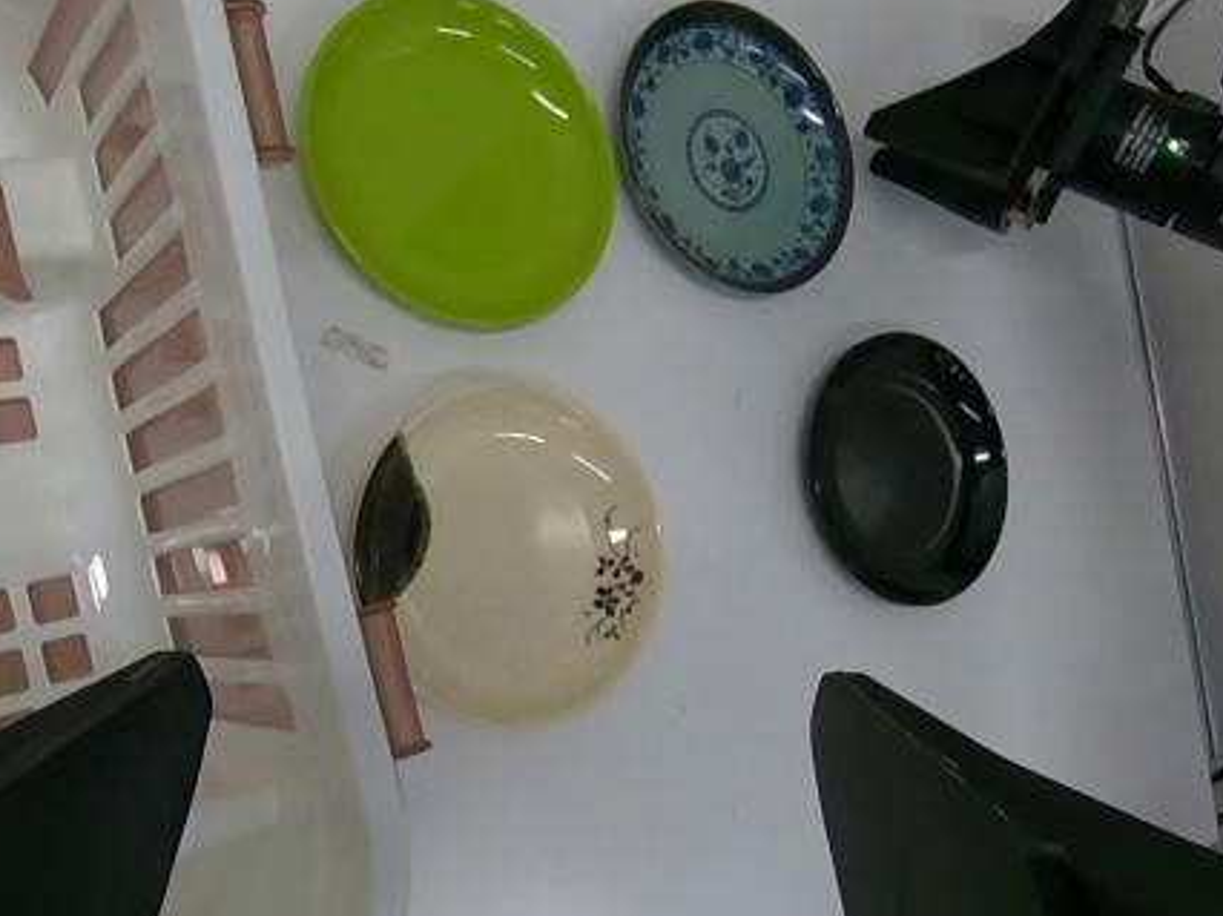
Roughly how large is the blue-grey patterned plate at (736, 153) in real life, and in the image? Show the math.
Physical size ≈ 14.8 cm
Edges: (737, 7), (737, 288)
Apparent size = 288 - 7 = 281 px
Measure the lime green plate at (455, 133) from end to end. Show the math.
Physical size ≈ 15.0 cm
Edges: (357, 6), (556, 305)
Apparent size = √((556 - 357)² + (305 - 6)²) = 359 px
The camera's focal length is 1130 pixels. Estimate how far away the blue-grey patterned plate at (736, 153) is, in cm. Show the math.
Distance = focal length · physical size / apparent size = 1130 · 14.8 / 281 = 59.5 cm
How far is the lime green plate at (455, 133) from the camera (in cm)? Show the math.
Distance = focal length · physical size / apparent size = 1130 · 15.0 / 359 = 47.2 cm
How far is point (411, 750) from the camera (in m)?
0.323
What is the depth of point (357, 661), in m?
0.296
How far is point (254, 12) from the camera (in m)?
0.317
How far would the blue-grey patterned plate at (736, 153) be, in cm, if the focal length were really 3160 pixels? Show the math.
Distance = focal length · physical size / apparent size = 3160 · 14.8 / 281 = 166.4 cm
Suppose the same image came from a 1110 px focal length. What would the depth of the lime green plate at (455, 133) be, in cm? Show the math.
Distance = focal length · physical size / apparent size = 1110 · 15.0 / 359 = 46.4 cm
